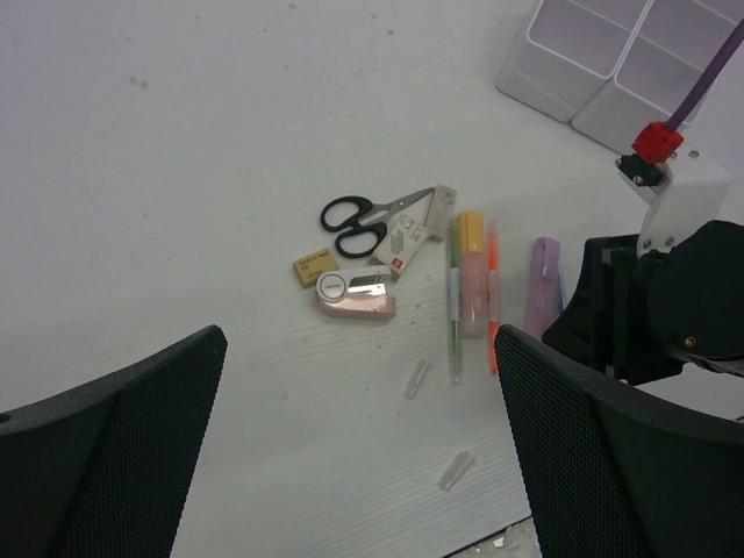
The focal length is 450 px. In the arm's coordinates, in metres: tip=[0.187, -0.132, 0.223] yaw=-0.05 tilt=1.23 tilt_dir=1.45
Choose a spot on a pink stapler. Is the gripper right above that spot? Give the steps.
Pink stapler: pixel (356, 293)
Where the gripper would land: (314, 417)
Gap right in the image: about 0.027 m
Gap up in the image: about 0.094 m
Image right, in the arm's axes = (cos(yaw), sin(yaw)) = (cos(-0.05), sin(-0.05)) = (0.999, -0.050)
Image up, in the arm's axes = (-sin(yaw), cos(yaw)) = (0.050, 0.999)
Move = gap right * image right + gap up * image up = 0.027 * (0.999, -0.050) + 0.094 * (0.050, 0.999) = (0.032, 0.093) m
Target = tip + move = (0.187, -0.132) + (0.032, 0.093) = (0.219, -0.039) m
Length of the move = sqrt(0.032^2 + 0.093^2) = 0.098 m
Lined up (within 0.02 m)? 0.098 >= 0.02, so no
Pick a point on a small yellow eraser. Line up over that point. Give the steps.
Small yellow eraser: pixel (315, 266)
Where the gripper would land: (314, 417)
Gap right in the image: about -0.005 m
Gap up in the image: about 0.119 m
Image right, in the arm's axes = (cos(yaw), sin(yaw)) = (cos(-0.05), sin(-0.05)) = (0.999, -0.050)
Image up, in the arm's axes = (-sin(yaw), cos(yaw)) = (0.050, 0.999)
Move = gap right * image right + gap up * image up = -0.005 * (0.999, -0.050) + 0.119 * (0.050, 0.999) = (0.001, 0.119) m
Target = tip + move = (0.187, -0.132) + (0.001, 0.119) = (0.188, -0.013) m
Length of the move = sqrt(0.001^2 + 0.119^2) = 0.119 m
Already lined up (within 0.02 m)? 0.119 >= 0.02, so no
